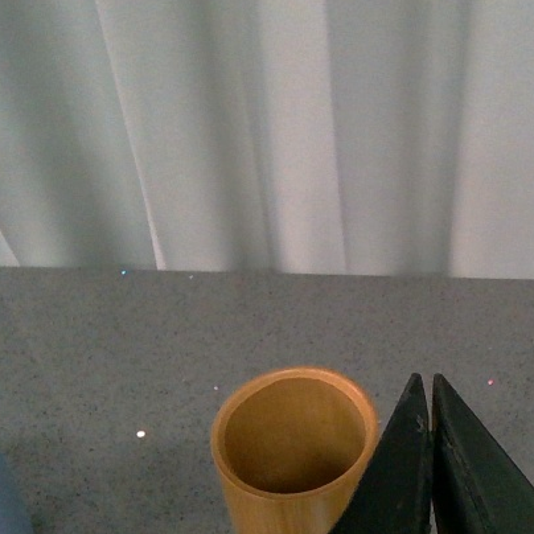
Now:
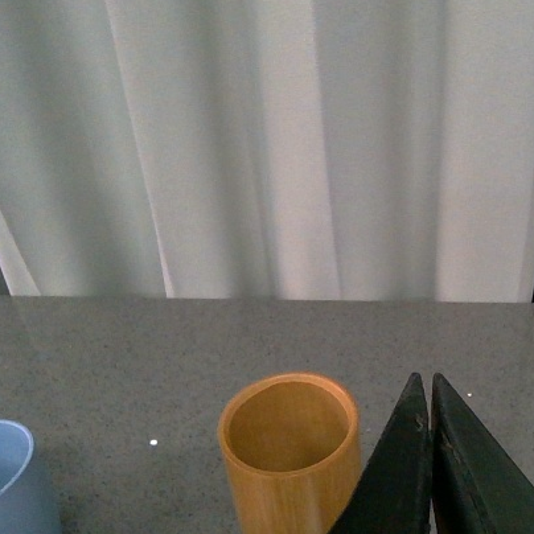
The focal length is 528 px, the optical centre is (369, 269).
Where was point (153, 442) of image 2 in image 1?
[141, 433]
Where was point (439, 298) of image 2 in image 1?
[454, 272]
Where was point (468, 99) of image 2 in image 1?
[495, 51]
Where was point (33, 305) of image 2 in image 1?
[12, 277]
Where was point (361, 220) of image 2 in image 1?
[370, 187]
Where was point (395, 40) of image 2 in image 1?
out of view
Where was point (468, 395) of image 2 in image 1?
[488, 384]
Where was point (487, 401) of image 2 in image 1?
[509, 389]
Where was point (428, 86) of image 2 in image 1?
[450, 36]
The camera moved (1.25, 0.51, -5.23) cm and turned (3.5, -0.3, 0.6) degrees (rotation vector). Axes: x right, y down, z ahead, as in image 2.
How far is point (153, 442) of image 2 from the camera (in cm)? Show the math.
Match in image 1: (141, 433)
Lens distortion: small
Without the rotation = (141, 433) rotated by (-3.5, 0.3, -0.6) degrees = (141, 471)
Disparity in y = 471 - 442 = 29 px
Pixels from centre = 471 - 269 = 202 px
Depth = (focal length * move down - pixels from centre * move ahead) / disparity = (528 * 0.51 - 202 * (-5.23)) / 29 = (269.28 - (-1056.46)) / 29 = 1325.74 / 29 = 45.7 cm
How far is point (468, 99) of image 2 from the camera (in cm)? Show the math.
Match in image 1: (495, 51)
Lens distortion: small
Without the rotation = (495, 51) rotated by (-3.5, 0.3, -0.6) degrees = (493, 86)
Disparity in x = 493 - 468 = 25 px
Pixels from centre = 493 - 369 = 124 px
Depth = (focal length * move right - pixels from centre * move ahead) / disparity = (528 * 1.25 - 124 * (-5.23)) / 25 = (660 - (-648.52)) / 25 = 1308.52 / 25 = 52.3 cm
